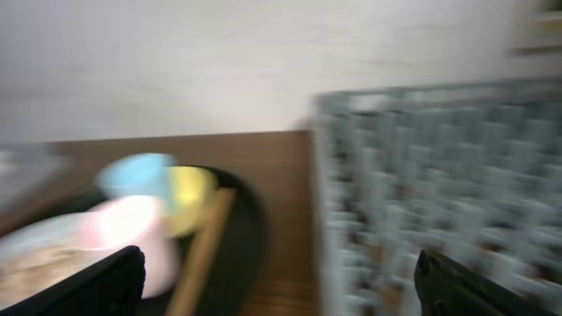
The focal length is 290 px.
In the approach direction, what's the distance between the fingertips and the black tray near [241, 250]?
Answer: 18.4 cm.
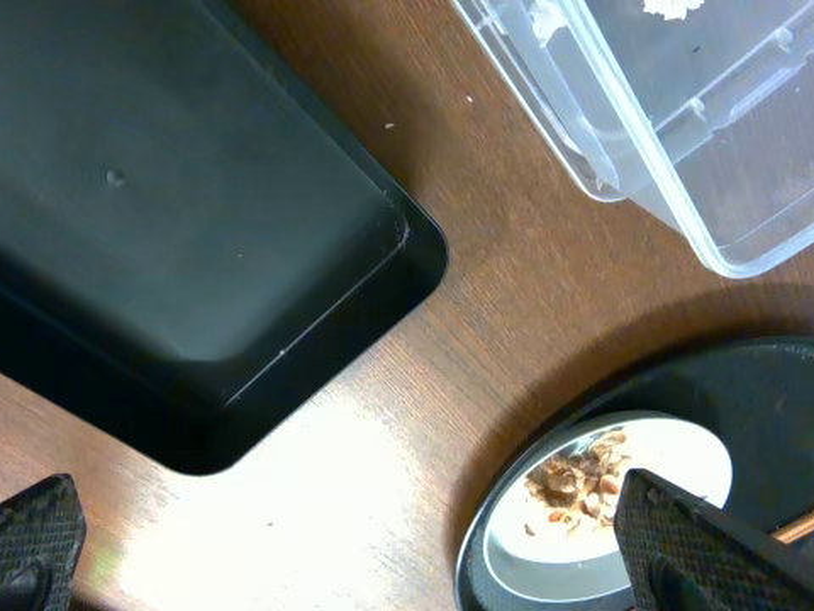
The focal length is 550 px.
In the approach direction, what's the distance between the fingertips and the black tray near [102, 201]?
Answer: 18.8 cm.
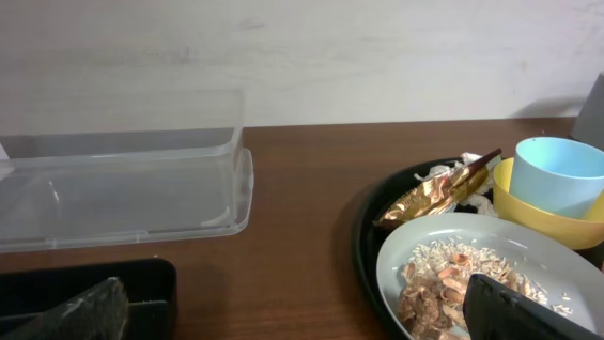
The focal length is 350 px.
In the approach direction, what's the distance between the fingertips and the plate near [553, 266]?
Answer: 17.6 cm.
